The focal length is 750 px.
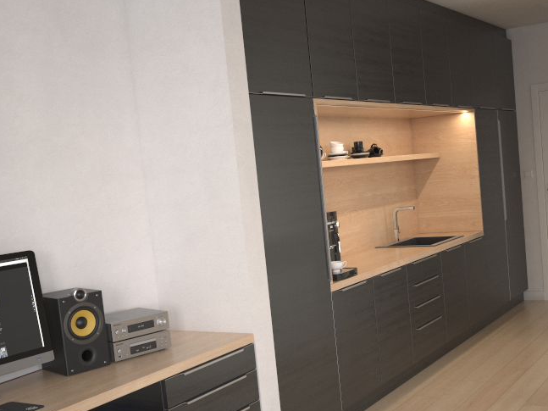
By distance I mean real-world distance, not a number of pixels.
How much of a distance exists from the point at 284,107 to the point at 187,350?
135 centimetres

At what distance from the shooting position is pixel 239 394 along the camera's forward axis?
3494mm

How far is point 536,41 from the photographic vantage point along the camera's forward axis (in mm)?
7146

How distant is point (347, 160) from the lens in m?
5.15

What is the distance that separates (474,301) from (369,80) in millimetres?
2338

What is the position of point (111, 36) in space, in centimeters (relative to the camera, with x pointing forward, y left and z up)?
(380, 79, 82)

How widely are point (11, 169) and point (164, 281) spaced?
989 mm

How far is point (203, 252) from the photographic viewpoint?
3741mm

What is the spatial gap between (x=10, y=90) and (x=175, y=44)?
2.67 ft

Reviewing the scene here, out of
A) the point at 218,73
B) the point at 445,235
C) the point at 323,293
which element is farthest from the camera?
the point at 445,235

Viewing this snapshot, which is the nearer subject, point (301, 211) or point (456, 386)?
point (301, 211)

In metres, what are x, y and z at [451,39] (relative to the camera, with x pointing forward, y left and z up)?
(5.95, -1.42, 1.32)

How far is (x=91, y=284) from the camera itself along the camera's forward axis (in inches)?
142

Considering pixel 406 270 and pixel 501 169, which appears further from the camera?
pixel 501 169

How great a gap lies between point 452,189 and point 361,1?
7.65 feet

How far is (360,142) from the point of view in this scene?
547 centimetres

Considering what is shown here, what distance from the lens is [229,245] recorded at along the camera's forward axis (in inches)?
144

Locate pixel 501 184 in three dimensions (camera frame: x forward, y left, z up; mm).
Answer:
(6831, -2109, 198)

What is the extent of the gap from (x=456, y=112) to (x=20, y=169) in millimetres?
3973

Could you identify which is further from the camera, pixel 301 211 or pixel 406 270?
pixel 406 270

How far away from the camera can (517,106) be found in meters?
7.30

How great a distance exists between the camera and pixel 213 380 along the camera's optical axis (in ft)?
11.0

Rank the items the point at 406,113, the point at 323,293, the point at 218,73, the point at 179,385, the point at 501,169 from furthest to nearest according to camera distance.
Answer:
the point at 501,169 → the point at 406,113 → the point at 323,293 → the point at 218,73 → the point at 179,385
